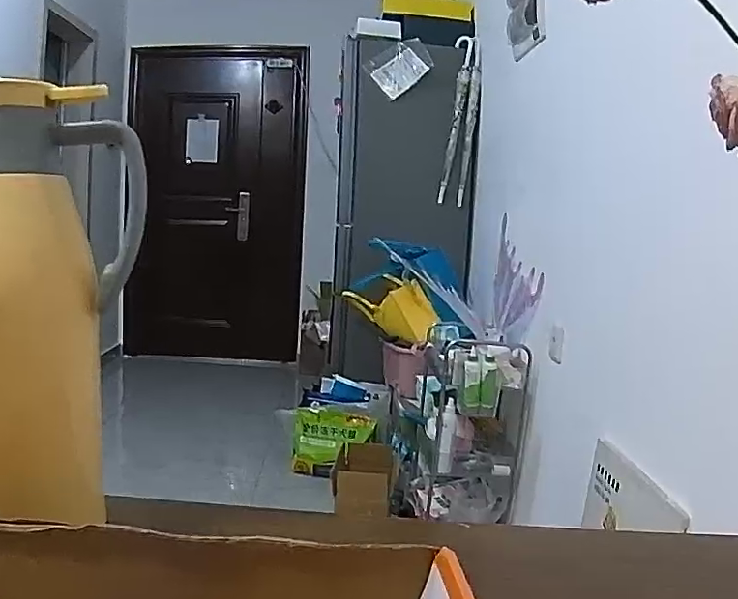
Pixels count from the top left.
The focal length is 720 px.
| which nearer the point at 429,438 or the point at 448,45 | the point at 429,438 |
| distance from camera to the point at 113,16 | 4.2 m |
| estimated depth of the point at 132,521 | 0.5 m |
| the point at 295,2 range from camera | 4.4 m |
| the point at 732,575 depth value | 0.5 m |
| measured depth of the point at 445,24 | 3.0 m |
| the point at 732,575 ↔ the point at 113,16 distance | 4.6 m |
